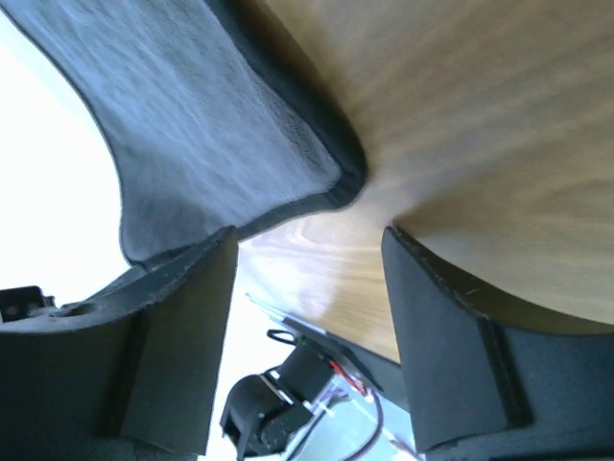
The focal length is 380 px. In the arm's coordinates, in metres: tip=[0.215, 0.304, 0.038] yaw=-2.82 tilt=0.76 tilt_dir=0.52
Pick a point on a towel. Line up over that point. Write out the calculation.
Towel: at (192, 106)
Where the gripper would land: (354, 226)
Error right in the image ≈ -0.098 m
Error up in the image ≈ 0.014 m
Image right, in the arm's axes = (cos(yaw), sin(yaw)) = (cos(-2.82), sin(-2.82)) = (-0.949, -0.316)
Image up, in the arm's axes = (-sin(yaw), cos(yaw)) = (0.316, -0.949)
Move = error right × image right + error up × image up = -0.098 × (-0.949, -0.316) + 0.014 × (0.316, -0.949) = (0.097, 0.018) m
New position = tip + move = (0.215, 0.304) + (0.097, 0.018) = (0.312, 0.322) m
Distance to move = √(0.097² + 0.018²) = 0.099 m
Already lined up (within 0.02 m)? 0.099 ≥ 0.02, so no
